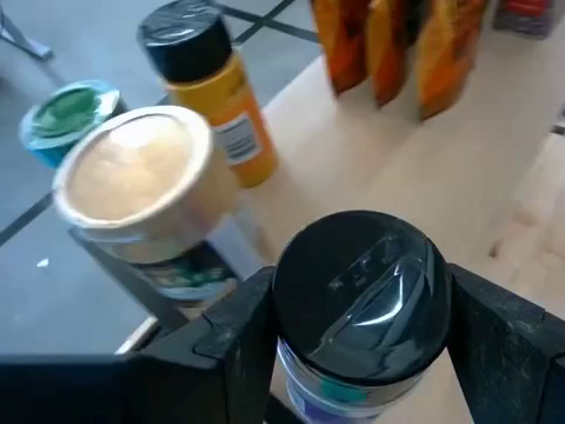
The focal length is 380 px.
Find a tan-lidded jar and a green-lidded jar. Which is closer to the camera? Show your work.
Tan-lidded jar: pixel (145, 186), depth ≈ 13.3 cm
Green-lidded jar: pixel (85, 104), depth ≈ 17.2 cm
Compare the depths: 13.3 < 17.2
Closer to the camera: tan-lidded jar
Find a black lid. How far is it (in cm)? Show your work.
Position in the image: (184, 37)
Edges: (149, 56), (224, 24)
Span in pixels = √((224 − 149)² + (56 − 24)²) = 82 px
True span ≈ 4.0 cm
Distance = focal length × true span / span in pixels = 380 × 4.0 / 82 = 18.5 cm
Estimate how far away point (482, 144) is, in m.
0.257
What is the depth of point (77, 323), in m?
1.274
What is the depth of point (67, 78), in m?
2.164
